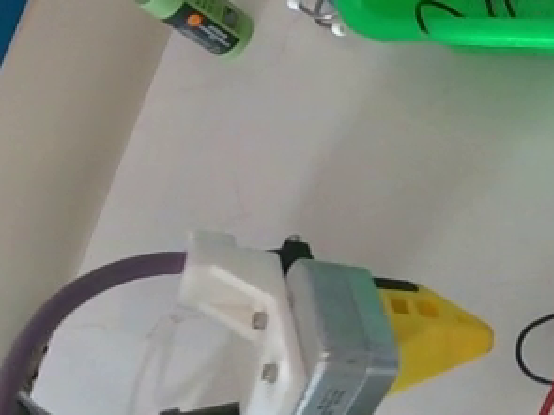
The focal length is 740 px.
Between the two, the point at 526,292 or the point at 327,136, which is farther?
the point at 327,136

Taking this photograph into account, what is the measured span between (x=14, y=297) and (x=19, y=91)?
0.225 metres

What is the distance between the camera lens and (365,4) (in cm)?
49.0

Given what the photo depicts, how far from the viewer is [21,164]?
78.5cm

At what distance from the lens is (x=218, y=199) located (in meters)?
0.664

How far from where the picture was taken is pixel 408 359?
0.984ft

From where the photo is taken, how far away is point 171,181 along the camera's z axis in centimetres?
71.8

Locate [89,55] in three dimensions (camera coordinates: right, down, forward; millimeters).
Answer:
(-208, -168, 817)

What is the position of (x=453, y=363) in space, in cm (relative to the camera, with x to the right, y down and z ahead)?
(7.5, 6.6, 31.1)

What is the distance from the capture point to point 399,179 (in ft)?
1.773

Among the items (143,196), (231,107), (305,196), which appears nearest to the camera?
(305,196)

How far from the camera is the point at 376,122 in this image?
0.570 m

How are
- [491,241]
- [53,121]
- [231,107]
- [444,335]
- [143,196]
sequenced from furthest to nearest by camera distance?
[53,121], [143,196], [231,107], [491,241], [444,335]

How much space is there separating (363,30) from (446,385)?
23.2 centimetres

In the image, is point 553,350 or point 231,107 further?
point 231,107

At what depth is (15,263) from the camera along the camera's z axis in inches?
31.51

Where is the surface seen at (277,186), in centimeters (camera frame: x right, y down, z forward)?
(0.0, -1.7, 62.1)

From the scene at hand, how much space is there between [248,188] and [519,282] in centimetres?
26.3

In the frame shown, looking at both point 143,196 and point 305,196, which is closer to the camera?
point 305,196

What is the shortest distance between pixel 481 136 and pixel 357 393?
0.341m

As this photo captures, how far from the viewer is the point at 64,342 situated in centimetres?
75.2

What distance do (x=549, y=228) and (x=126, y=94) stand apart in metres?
0.548

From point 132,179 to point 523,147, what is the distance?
1.369 feet
